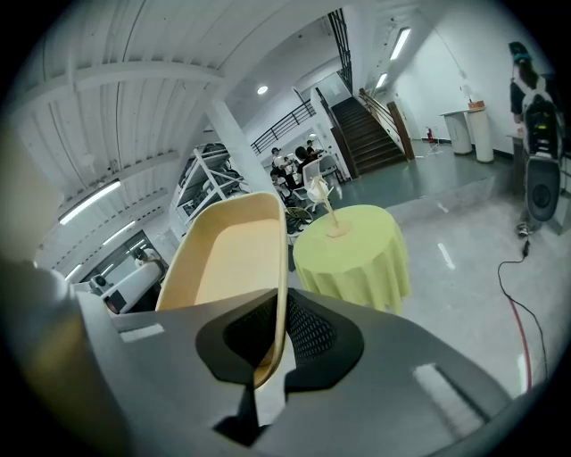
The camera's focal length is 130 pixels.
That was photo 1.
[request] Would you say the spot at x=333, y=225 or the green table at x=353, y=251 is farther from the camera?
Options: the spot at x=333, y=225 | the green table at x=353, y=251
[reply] the spot at x=333, y=225
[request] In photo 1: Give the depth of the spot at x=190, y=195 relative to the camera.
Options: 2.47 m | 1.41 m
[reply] 2.47 m
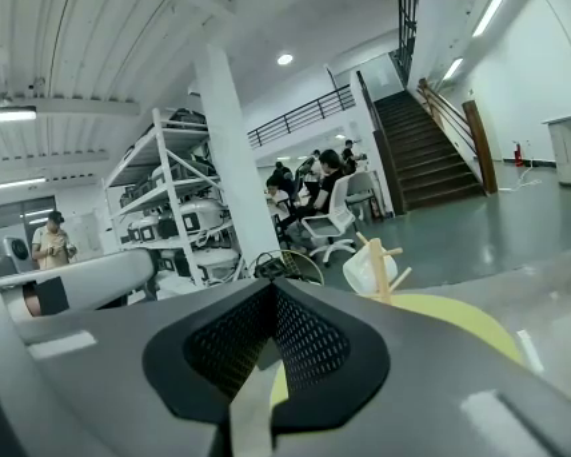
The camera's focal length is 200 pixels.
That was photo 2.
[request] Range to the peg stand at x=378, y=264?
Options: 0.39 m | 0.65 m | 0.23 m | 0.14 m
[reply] 0.39 m
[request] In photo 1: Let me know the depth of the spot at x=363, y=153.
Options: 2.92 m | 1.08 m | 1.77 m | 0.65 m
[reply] 2.92 m
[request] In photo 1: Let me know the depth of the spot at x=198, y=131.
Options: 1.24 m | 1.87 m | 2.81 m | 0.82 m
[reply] 1.87 m
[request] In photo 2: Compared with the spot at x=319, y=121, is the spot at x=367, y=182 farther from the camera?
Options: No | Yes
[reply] No
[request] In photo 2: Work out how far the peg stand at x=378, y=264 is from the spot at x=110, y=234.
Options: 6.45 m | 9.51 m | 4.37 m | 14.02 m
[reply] 6.45 m
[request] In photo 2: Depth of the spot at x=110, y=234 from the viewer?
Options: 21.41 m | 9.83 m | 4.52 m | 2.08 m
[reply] 4.52 m
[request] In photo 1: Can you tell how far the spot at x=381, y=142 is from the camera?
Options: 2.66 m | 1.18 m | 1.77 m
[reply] 2.66 m
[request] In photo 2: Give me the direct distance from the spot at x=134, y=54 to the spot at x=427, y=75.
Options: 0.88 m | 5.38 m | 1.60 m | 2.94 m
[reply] 5.38 m
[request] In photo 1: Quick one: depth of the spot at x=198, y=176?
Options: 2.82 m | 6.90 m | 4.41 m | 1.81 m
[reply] 1.81 m
